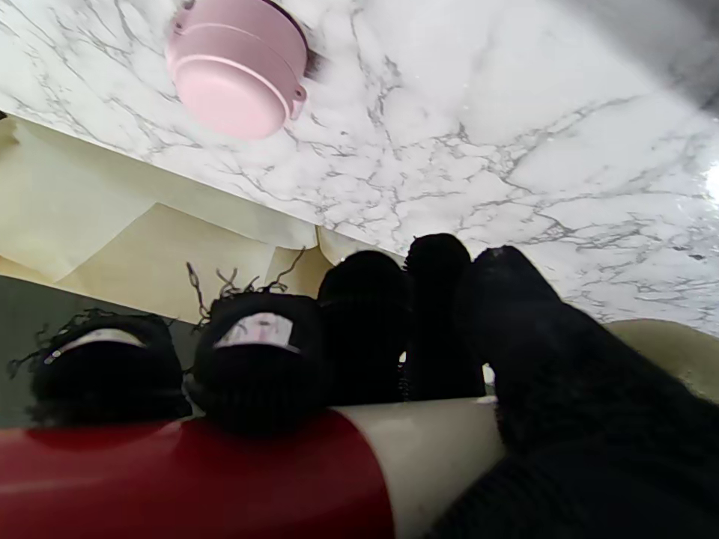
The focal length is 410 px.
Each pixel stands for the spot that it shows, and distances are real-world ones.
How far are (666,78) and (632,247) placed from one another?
0.758ft

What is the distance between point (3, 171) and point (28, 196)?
0.115ft

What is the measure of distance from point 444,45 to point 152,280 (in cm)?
47.1

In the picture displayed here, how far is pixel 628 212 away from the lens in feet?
1.079

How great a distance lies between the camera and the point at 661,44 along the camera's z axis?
0.180 meters

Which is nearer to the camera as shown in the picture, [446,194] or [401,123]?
[401,123]

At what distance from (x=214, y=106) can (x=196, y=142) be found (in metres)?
0.173

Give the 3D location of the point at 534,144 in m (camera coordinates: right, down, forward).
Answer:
(0.110, -0.079, 0.267)

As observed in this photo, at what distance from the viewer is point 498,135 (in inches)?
10.47

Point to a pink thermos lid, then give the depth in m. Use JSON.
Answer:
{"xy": [237, 67], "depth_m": 0.189}

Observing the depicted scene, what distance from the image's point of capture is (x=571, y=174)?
11.47 inches

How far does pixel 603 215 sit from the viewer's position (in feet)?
1.116

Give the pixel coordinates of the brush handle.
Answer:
(179, 480)

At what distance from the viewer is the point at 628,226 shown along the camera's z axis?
1.143ft

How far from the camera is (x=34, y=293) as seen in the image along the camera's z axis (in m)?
0.455

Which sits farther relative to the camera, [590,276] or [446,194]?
[590,276]

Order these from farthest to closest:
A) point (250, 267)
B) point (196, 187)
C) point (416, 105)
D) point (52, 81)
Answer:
point (250, 267) > point (196, 187) > point (52, 81) > point (416, 105)

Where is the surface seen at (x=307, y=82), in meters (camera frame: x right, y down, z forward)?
(-0.033, -0.115, 0.252)

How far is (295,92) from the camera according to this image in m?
0.216
